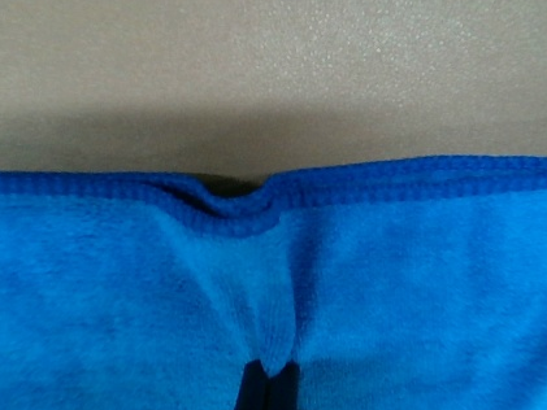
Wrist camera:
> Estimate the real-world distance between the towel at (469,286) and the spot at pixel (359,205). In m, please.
0.044m
